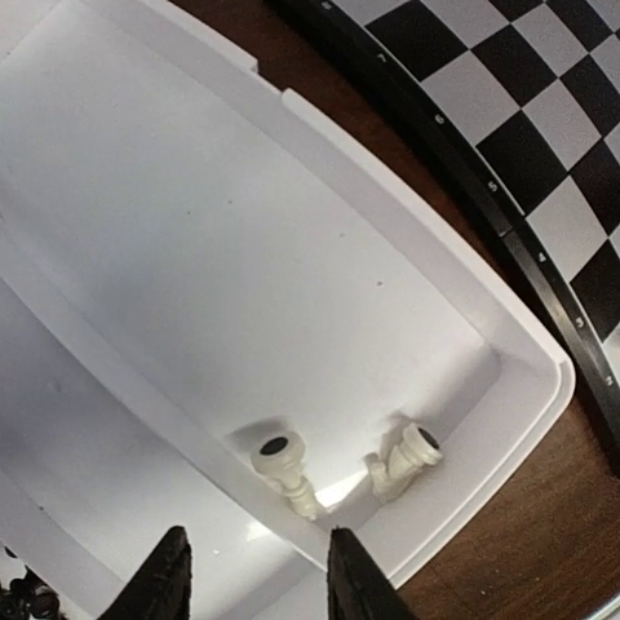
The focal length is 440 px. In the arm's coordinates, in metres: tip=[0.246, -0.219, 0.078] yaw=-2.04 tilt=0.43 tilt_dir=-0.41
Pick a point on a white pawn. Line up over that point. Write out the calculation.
White pawn: pixel (277, 459)
Where the gripper would land: (264, 477)
Gap right in the image ≈ 0.004 m
Gap up in the image ≈ 0.007 m
Image right, in the arm's axes = (cos(yaw), sin(yaw)) = (cos(-2.04), sin(-2.04)) = (-0.452, -0.892)
Image up, in the arm's axes = (-sin(yaw), cos(yaw)) = (0.892, -0.452)
Move = gap right × image right + gap up × image up = 0.004 × (-0.452, -0.892) + 0.007 × (0.892, -0.452) = (0.004, -0.007) m
Target = tip + move = (0.246, -0.219) + (0.004, -0.007) = (0.250, -0.226) m
Length of the move = √(0.004² + (-0.007)²) = 0.008 m
Lined up before moving (within 0.02 m)? 0.008 < 0.02, so yes
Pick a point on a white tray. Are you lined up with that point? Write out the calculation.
White tray: pixel (119, 264)
Where the gripper would land: (264, 477)
Gap right in the image ≈ -0.055 m
Gap up in the image ≈ 0.075 m
Image right, in the arm's axes = (cos(yaw), sin(yaw)) = (cos(-2.04), sin(-2.04)) = (-0.452, -0.892)
Image up, in the arm's axes = (-sin(yaw), cos(yaw)) = (0.892, -0.452)
Move = gap right × image right + gap up × image up = -0.055 × (-0.452, -0.892) + 0.075 × (0.892, -0.452) = (0.092, 0.015) m
Target = tip + move = (0.246, -0.219) + (0.092, 0.015) = (0.338, -0.204) m
Length of the move = √(0.092² + 0.015²) = 0.093 m
Lined up (within 0.02 m)? 0.093 ≥ 0.02, so no
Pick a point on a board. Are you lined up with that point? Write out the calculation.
Board: pixel (526, 97)
Where the gripper would land: (264, 477)
Gap right in the image ≈ 0.107 m
Gap up in the image ≈ 0.145 m
Image right, in the arm's axes = (cos(yaw), sin(yaw)) = (cos(-2.04), sin(-2.04)) = (-0.452, -0.892)
Image up, in the arm's axes = (-sin(yaw), cos(yaw)) = (0.892, -0.452)
Move = gap right × image right + gap up × image up = 0.107 × (-0.452, -0.892) + 0.145 × (0.892, -0.452) = (0.081, -0.161) m
Target = tip + move = (0.246, -0.219) + (0.081, -0.161) = (0.327, -0.380) m
Length of the move = √(0.081² + (-0.161)²) = 0.180 m
Lined up (within 0.02 m)? 0.180 ≥ 0.02, so no
